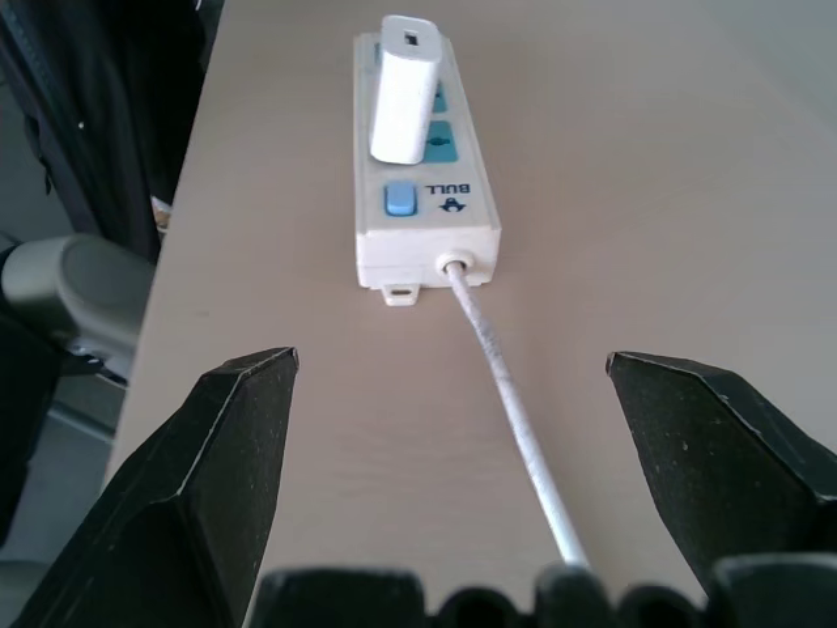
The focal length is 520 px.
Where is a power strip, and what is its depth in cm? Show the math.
Location: (425, 216)
Opposite edges: (354, 170), (484, 168)
Size in the image = √((484 − 354)² + (170 − 168)²) = 130 px
Real size ≈ 5.7 cm
Depth = focal length × real size / size in the image = 520 × 5.7 / 130 = 22.8 cm
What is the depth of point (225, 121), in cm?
30.8
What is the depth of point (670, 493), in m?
0.08
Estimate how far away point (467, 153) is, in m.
0.24
